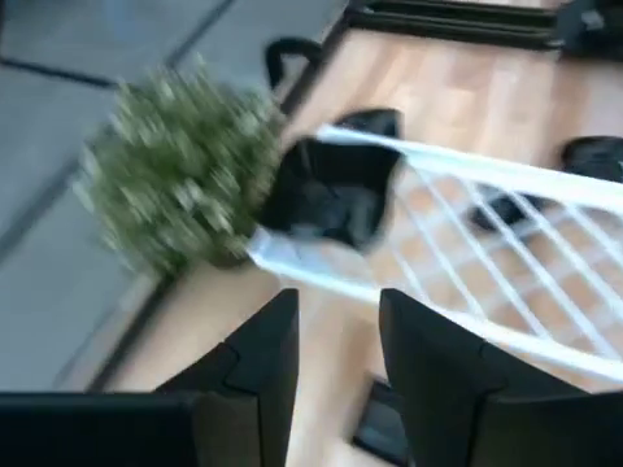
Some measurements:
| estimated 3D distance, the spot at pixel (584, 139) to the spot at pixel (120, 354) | 54.9 cm |
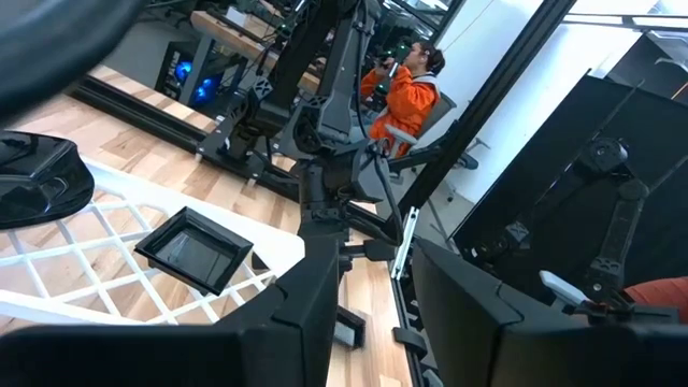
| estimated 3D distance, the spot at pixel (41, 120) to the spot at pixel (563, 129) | 294.0 cm |
